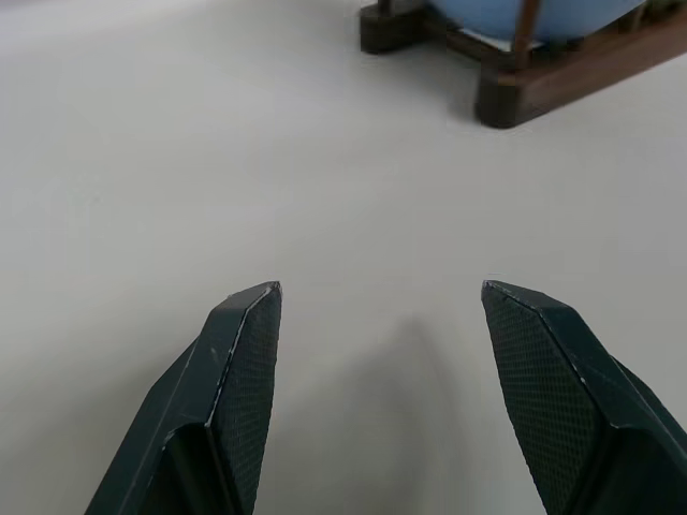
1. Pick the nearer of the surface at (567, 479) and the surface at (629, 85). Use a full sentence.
Between the surface at (567, 479) and the surface at (629, 85), the one more in the foreground is the surface at (567, 479).
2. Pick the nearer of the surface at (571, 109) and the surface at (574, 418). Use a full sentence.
Between the surface at (571, 109) and the surface at (574, 418), the one more in the foreground is the surface at (574, 418).
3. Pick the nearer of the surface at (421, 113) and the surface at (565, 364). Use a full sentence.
Between the surface at (421, 113) and the surface at (565, 364), the one more in the foreground is the surface at (565, 364).
